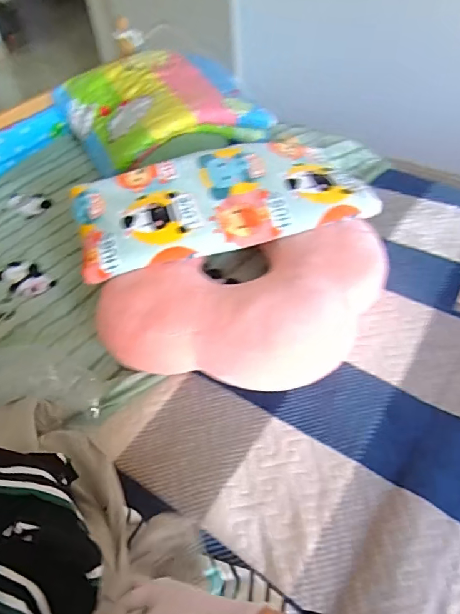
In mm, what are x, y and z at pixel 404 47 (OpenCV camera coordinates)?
(773, -1150, 2091)

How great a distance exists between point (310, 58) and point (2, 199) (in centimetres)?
162.8

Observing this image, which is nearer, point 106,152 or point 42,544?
point 42,544

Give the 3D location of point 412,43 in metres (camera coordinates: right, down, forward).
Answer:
(0.796, -1.152, 2.060)

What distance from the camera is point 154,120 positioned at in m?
1.109

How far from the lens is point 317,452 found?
649 millimetres

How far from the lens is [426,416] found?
677 millimetres

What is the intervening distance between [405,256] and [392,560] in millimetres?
545

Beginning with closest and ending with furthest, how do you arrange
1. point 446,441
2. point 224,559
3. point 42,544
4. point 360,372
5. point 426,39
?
point 42,544, point 224,559, point 446,441, point 360,372, point 426,39

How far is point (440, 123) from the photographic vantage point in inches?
87.41

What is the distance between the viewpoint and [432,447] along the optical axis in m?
0.646

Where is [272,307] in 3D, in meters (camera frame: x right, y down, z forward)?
(0.062, 0.000, 0.694)

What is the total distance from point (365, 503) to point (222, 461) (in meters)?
0.194

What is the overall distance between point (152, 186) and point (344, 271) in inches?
15.58

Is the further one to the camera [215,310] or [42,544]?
[215,310]

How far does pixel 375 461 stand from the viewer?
637 mm

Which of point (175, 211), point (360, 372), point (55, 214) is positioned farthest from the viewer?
point (55, 214)

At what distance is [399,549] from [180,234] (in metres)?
0.572

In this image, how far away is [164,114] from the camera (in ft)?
3.588

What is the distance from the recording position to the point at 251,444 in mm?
669

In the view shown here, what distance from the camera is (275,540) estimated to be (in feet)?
1.900

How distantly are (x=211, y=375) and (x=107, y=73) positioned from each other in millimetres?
1005
